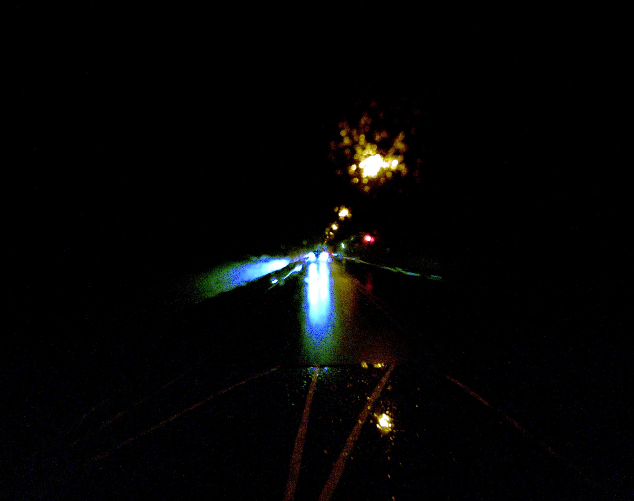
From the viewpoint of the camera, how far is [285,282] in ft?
40.4

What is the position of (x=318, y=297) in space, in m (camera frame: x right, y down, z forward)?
(0.02, 1.62, 8.05)

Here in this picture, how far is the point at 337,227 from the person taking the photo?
1267 inches

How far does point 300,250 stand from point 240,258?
29242mm

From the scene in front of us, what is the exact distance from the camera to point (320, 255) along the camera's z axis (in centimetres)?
2966

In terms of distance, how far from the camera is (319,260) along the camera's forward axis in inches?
1164

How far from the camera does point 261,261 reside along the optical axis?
515 inches

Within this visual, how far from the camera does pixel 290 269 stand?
19.0 m

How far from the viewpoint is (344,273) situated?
52.9 feet

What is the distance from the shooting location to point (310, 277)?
14.6 m

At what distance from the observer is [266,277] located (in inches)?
516

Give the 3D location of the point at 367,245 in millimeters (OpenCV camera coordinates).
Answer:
(7211, -1042, 32506)

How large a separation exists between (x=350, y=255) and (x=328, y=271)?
33.2 metres

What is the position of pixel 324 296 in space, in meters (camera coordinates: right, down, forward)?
(0.24, 1.60, 8.14)
